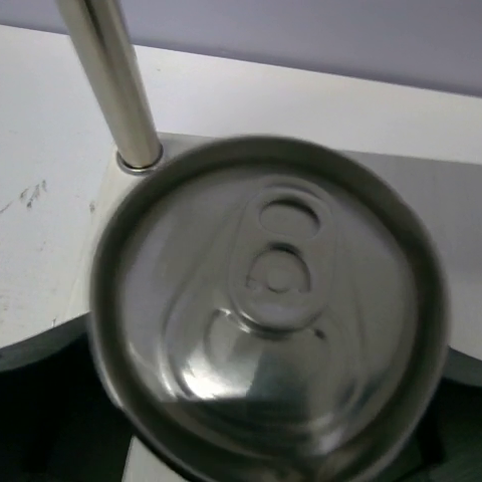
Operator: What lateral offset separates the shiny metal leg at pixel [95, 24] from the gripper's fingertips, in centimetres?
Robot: 6 centimetres to the left.
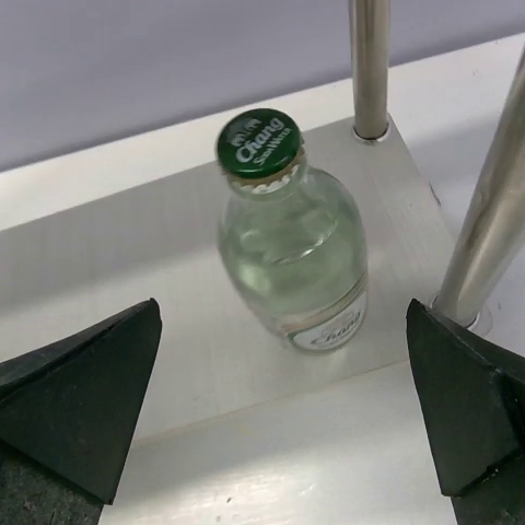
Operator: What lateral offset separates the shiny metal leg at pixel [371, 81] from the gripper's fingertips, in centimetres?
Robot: 5 centimetres to the right.
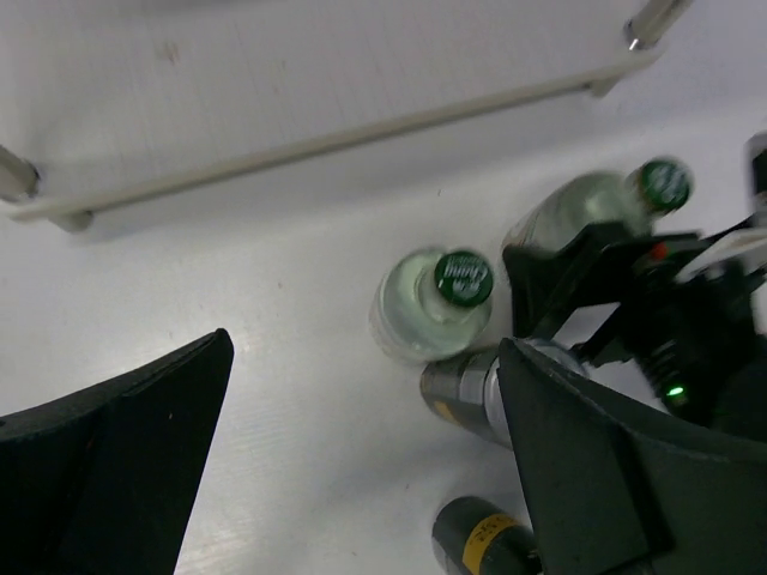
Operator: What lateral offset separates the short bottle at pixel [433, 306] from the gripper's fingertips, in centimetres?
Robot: 3 centimetres to the right.
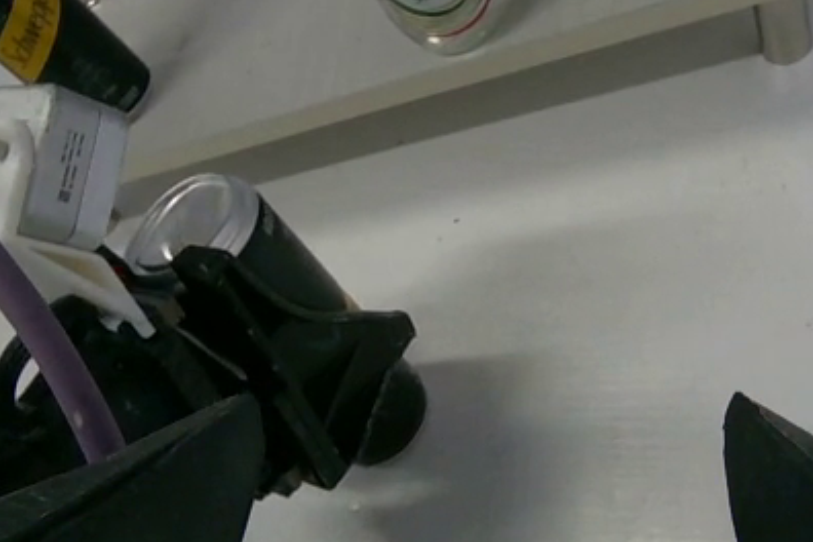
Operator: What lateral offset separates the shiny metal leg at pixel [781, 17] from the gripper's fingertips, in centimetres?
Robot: 12 centimetres to the right.
